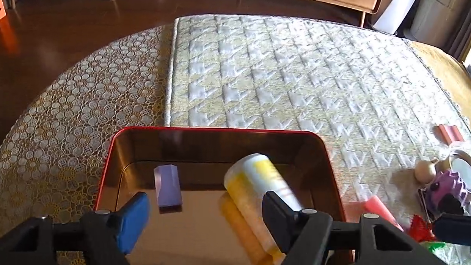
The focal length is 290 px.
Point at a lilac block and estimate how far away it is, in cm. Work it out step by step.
Position in the image: (166, 174)
Edges: (155, 187), (179, 184)
Apparent size = √((179 - 155)² + (187 - 184)²) = 24 px
Real size ≈ 2.2 cm
Depth = focal length × real size / apparent size = 290 × 2.2 / 24 = 26.6 cm
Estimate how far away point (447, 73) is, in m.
0.45
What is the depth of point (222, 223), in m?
0.24
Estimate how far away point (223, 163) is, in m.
0.27
